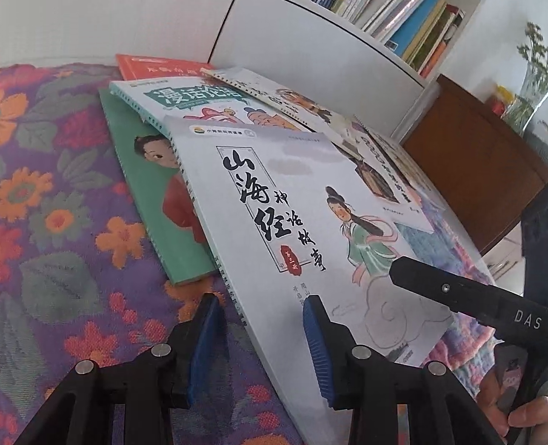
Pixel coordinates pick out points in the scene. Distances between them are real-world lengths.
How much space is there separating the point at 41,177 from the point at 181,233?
102 millimetres

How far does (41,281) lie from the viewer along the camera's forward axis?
8.1 centimetres

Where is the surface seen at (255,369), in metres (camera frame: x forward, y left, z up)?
(0.103, 0.008, -0.066)

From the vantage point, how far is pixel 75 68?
220mm

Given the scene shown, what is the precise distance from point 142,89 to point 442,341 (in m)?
0.347

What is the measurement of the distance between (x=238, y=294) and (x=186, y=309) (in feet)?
0.083

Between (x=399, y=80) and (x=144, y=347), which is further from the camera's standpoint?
(x=399, y=80)

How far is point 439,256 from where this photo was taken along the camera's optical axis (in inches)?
10.31

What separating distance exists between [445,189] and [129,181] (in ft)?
2.015

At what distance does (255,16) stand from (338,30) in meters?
0.159

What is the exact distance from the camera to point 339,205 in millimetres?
199

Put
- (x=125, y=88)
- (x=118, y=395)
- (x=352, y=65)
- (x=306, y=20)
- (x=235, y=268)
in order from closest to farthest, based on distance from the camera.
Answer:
(x=118, y=395) → (x=235, y=268) → (x=125, y=88) → (x=306, y=20) → (x=352, y=65)

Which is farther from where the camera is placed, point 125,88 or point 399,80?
point 399,80

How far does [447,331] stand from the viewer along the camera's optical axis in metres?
0.181

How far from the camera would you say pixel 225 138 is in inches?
7.14

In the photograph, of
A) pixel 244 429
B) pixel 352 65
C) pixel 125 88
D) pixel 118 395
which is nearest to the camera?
pixel 118 395

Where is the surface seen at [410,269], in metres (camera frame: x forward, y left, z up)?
(0.142, -0.084, -0.027)

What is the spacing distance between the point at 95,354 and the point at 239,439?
0.224 feet

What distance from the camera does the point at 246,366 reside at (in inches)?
4.05

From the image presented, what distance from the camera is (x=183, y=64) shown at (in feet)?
1.076

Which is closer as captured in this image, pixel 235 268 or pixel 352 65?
pixel 235 268

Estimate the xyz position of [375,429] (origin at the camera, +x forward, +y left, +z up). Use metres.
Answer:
(0.043, -0.025, -0.048)

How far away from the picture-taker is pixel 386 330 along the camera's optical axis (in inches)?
5.74
